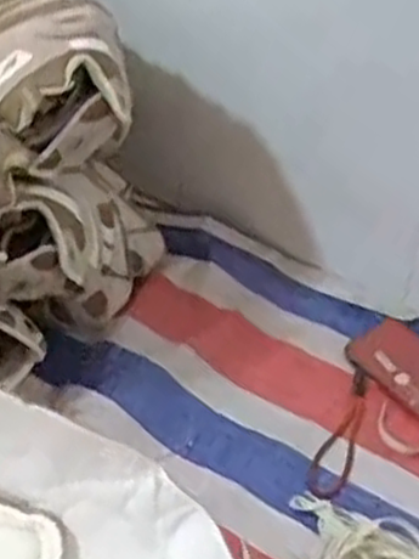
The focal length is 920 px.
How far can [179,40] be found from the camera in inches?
38.54

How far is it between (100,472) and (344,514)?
45.0 cm

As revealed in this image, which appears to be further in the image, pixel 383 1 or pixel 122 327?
pixel 122 327

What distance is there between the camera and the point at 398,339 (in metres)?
0.947

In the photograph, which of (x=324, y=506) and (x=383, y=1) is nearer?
(x=383, y=1)

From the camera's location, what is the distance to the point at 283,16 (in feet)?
2.751

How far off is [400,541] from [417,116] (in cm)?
36.3

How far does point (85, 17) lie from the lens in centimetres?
77.0

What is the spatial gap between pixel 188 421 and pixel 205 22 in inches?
15.57

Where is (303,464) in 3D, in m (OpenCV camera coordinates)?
(0.086, 0.171, 0.849)

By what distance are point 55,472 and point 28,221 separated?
46.7cm

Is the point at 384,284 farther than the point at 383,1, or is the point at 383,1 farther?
the point at 384,284

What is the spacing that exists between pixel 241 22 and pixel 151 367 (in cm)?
34.3

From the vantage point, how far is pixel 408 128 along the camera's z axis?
0.834 meters

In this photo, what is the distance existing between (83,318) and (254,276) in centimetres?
19.4

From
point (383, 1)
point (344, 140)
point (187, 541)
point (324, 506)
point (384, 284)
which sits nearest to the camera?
point (187, 541)

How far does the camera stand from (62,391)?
0.895m

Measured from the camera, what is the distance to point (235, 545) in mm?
801

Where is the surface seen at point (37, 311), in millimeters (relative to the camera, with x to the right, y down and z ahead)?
(-177, 33, 930)

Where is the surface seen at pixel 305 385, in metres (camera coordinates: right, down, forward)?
(0.094, 0.105, 0.912)

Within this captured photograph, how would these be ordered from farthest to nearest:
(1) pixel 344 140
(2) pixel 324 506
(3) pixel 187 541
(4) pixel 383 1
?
(1) pixel 344 140 > (2) pixel 324 506 > (4) pixel 383 1 > (3) pixel 187 541

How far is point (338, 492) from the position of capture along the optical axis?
0.828 m

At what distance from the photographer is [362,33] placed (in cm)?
77.8
